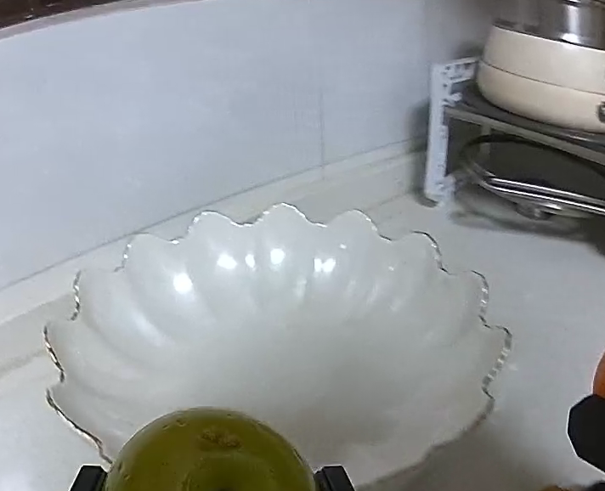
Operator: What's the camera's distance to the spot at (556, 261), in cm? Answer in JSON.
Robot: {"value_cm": 51.2}
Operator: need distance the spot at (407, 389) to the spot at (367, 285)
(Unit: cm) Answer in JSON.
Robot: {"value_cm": 9.9}
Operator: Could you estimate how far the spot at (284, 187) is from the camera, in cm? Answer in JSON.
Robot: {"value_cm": 52.3}
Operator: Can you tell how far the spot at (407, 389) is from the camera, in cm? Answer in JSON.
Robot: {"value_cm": 33.3}
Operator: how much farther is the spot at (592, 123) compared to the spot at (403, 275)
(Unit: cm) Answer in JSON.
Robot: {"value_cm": 6.1}
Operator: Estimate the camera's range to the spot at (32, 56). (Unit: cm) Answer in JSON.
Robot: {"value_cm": 31.6}
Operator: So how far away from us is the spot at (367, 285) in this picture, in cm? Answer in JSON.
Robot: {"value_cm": 40.7}
